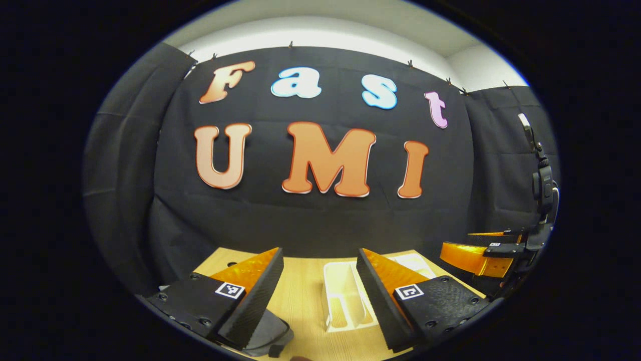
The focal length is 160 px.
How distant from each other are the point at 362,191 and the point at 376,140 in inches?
10.84

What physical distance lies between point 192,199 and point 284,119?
0.66 m

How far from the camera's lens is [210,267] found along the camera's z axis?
0.53m

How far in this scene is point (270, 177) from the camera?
26.35 inches

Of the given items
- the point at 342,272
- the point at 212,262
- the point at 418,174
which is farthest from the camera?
the point at 418,174

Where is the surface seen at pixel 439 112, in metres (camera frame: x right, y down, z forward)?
(0.769, -0.524, 0.704)

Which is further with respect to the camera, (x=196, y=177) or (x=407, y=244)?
(x=407, y=244)

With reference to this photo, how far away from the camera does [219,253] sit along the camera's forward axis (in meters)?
0.67

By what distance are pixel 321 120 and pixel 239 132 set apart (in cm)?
36.9

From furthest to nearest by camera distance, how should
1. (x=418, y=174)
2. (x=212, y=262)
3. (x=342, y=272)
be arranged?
(x=418, y=174) → (x=212, y=262) → (x=342, y=272)

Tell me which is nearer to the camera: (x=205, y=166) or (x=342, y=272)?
(x=342, y=272)

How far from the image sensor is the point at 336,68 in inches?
23.97

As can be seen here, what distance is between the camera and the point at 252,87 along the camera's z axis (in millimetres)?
582

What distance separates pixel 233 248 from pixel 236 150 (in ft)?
1.92

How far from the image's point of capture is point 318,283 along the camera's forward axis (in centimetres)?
55.8

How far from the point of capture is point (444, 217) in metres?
0.81

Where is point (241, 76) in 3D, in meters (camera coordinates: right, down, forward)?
(-0.391, -0.618, 0.560)

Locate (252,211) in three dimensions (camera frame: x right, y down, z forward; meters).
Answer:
(-0.310, 0.138, 0.692)

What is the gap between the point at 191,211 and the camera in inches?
26.04

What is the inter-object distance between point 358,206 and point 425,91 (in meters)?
0.93

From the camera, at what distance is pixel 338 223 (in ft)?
2.43

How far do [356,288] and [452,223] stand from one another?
0.98 m

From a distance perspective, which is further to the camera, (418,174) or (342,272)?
(418,174)
